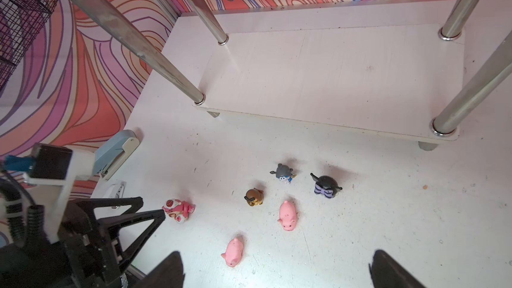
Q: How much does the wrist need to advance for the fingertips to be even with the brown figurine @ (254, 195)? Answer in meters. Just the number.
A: 0.245
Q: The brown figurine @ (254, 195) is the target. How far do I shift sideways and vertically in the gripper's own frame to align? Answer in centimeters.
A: 4.3 left; 16.1 down
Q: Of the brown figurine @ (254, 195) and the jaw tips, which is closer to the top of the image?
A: the brown figurine @ (254, 195)
